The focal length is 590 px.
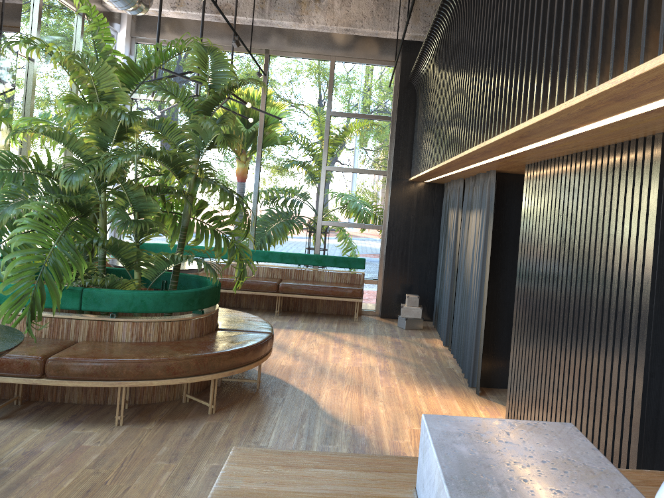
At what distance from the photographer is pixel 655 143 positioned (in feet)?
7.92

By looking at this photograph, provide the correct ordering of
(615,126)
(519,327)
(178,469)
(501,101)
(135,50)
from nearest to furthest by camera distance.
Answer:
(615,126)
(501,101)
(178,469)
(519,327)
(135,50)

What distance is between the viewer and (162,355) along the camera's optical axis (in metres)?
4.25

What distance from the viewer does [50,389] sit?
461 centimetres

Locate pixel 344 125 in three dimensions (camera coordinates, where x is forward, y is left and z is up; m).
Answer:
(8.68, -0.18, 1.84)

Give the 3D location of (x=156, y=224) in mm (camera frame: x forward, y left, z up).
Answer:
(4884, 1404, 203)

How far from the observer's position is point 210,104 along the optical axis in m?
5.14

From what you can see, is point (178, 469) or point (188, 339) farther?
point (188, 339)

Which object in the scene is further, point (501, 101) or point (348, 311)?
point (348, 311)

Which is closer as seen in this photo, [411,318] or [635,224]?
[635,224]

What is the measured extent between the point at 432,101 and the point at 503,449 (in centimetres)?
585

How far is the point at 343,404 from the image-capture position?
488cm

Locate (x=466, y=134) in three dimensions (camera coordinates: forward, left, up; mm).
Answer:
(4227, -989, 844)

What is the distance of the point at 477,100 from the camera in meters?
3.91

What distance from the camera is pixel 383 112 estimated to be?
8.64 m

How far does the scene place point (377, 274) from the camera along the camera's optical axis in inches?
347

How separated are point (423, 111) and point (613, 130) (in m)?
5.10

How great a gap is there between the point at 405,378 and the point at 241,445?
2.11 metres

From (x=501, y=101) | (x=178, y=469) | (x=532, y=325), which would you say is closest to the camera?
(x=501, y=101)

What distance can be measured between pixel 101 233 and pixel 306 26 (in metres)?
4.19

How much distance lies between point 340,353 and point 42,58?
4685 millimetres

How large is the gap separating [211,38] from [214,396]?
586 cm

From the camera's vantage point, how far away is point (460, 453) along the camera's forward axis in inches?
40.7
